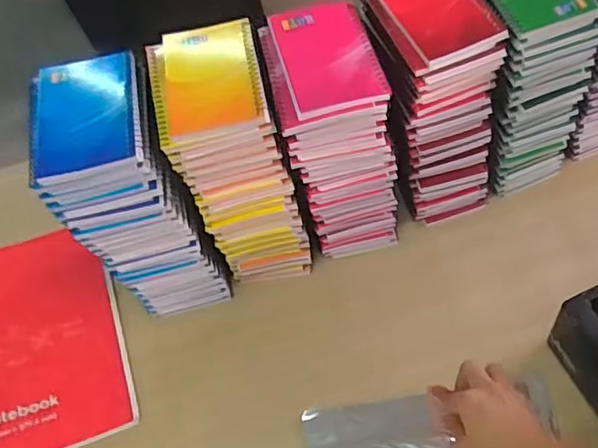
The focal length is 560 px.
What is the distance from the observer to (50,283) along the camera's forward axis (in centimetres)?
74.6

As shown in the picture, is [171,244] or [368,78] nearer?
[368,78]

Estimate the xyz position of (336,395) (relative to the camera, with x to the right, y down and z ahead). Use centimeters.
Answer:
(4.1, 18.4, 59.1)

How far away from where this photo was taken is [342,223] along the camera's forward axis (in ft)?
2.105

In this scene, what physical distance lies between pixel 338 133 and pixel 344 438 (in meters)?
0.306

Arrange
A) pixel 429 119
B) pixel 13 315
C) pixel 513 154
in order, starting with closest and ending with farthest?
pixel 429 119 → pixel 513 154 → pixel 13 315

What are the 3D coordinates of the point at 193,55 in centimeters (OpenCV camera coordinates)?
(-8.7, -14.7, 56.1)

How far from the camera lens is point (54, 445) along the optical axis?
619 mm

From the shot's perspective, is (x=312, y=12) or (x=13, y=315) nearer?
(x=312, y=12)

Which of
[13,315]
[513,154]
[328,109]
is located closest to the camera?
[328,109]

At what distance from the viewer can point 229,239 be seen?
0.628 m

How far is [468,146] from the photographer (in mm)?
612

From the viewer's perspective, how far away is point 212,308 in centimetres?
68.6

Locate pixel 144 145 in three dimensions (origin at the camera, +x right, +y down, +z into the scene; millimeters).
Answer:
(-123, -62, 523)

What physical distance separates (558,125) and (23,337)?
0.657 m

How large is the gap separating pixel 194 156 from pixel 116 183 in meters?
0.069

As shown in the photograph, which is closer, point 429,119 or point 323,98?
point 323,98

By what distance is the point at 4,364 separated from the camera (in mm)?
681

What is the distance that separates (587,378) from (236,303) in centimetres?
40.2

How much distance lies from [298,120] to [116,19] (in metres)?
1.834

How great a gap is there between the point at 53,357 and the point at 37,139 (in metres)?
0.262

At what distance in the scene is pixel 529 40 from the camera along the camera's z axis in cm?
51.6

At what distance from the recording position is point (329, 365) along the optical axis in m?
0.613
